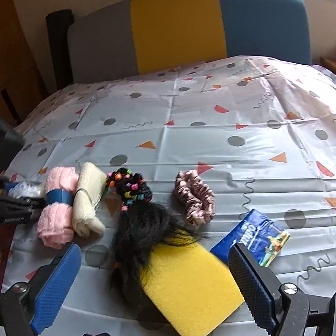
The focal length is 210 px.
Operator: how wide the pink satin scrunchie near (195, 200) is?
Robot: around 0.038m
